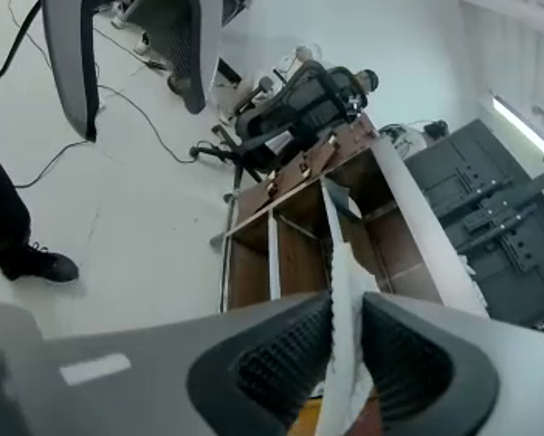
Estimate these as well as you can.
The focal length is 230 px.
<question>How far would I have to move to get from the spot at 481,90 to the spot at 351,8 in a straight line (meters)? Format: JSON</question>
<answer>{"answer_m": 2.44}</answer>
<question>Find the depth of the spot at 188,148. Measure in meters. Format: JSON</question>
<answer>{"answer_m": 1.62}</answer>
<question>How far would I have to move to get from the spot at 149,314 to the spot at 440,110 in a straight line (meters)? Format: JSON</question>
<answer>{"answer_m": 3.81}</answer>
